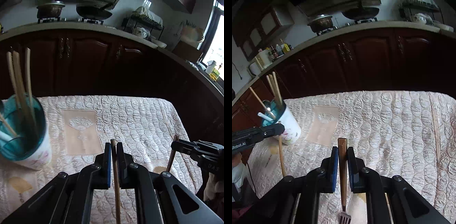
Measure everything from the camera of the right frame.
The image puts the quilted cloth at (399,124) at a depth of 24.7 cm.
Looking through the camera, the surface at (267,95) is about 120.2 cm away.
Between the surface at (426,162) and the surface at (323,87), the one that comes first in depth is the surface at (426,162).
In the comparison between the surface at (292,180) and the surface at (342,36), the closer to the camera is the surface at (292,180).
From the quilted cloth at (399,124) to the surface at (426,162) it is 12.0 cm.
